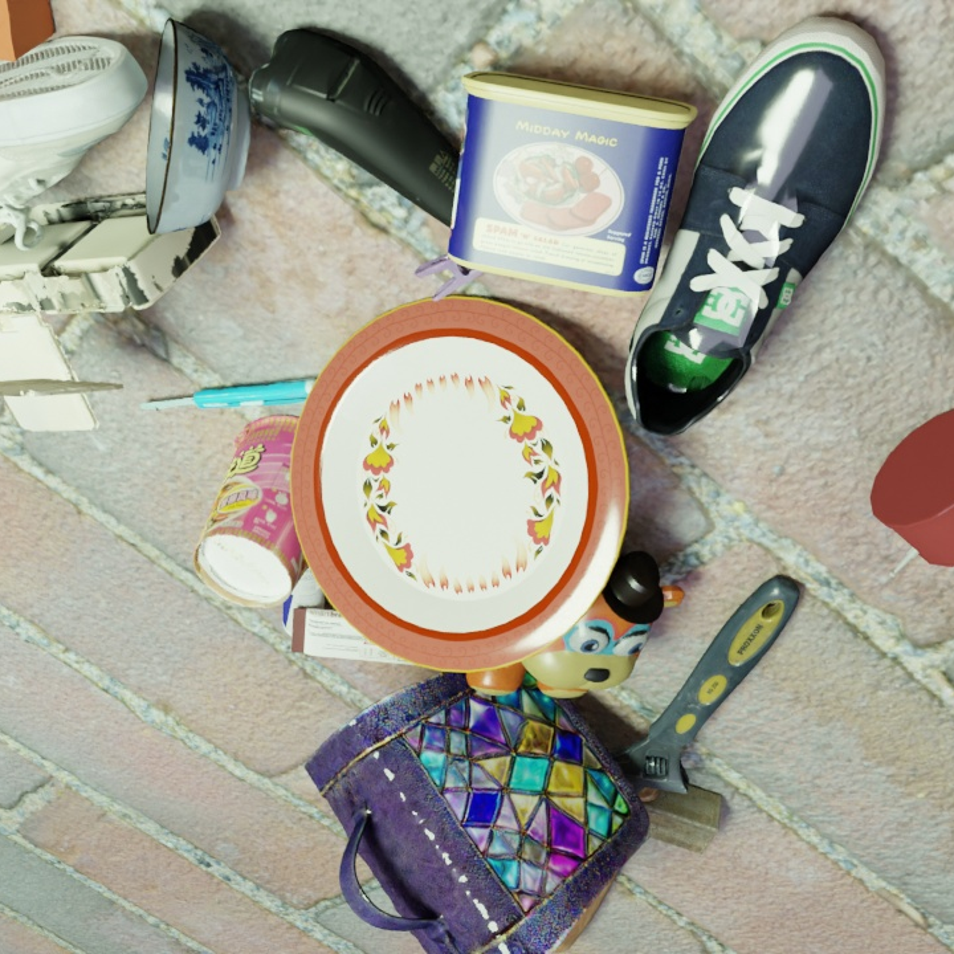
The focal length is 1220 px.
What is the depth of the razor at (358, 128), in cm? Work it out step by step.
Edge pixels: (250, 78), (454, 196)
True size parallel to the image plane ≈ 12.8 cm
Size in the image = √((454 − 250)² + (196 − 78)²) = 236 px
Distance = focal length × true size / size in the image = 1220 × 12.8 / 236 = 66.2 cm
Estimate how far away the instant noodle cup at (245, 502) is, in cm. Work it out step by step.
Edge pixels: (258, 418), (266, 607)
True size parallel to the image plane ≈ 13.1 cm
Size in the image = √((266 − 258)² + (607 − 418)²) = 189 px
Distance = focal length × true size / size in the image = 1220 × 13.1 / 189 = 84.6 cm
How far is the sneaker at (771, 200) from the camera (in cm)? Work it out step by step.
Edge pixels: (853, 23), (650, 433)
True size parallel to the image plane ≈ 23.5 cm
Size in the image = √((853 − 650)² + (433 − 23)²) = 458 px
Distance = focal length × true size / size in the image = 1220 × 23.5 / 458 = 62.6 cm
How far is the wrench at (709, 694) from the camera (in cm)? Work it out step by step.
Edge pixels: (774, 576), (647, 787)
True size parallel to the image plane ≈ 18.3 cm
Size in the image = √((774 − 647)² + (787 − 576)²) = 246 px
Distance = focal length × true size / size in the image = 1220 × 18.3 / 246 = 90.8 cm
